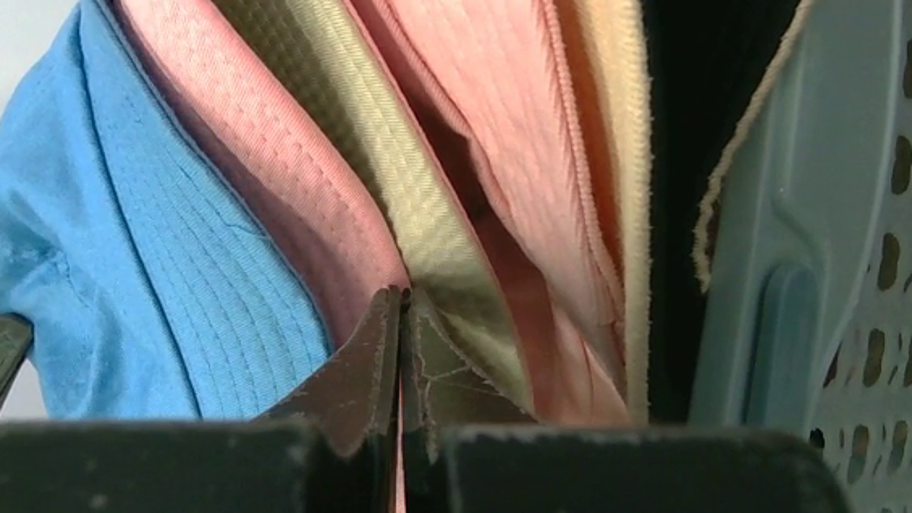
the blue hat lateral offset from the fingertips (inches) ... 2.5 left
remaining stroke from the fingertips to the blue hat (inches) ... 0.5
